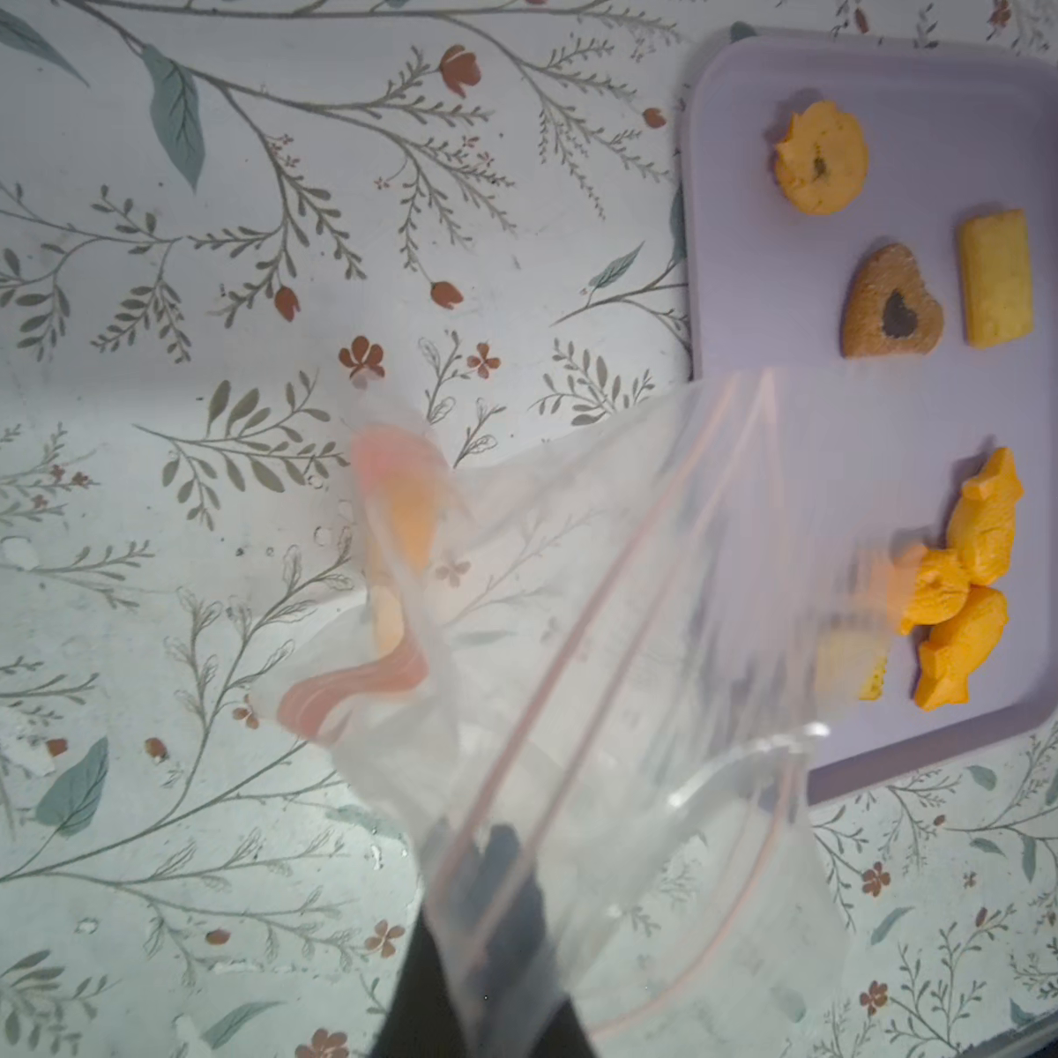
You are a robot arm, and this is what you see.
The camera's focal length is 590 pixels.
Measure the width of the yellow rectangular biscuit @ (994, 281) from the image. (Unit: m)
0.034 metres
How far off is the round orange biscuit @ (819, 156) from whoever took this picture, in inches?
9.4 inches
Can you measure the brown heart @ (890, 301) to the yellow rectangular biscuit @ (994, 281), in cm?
6.0 centimetres
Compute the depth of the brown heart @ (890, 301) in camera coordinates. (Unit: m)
0.260 metres
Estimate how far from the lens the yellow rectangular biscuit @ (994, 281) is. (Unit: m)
0.273 metres
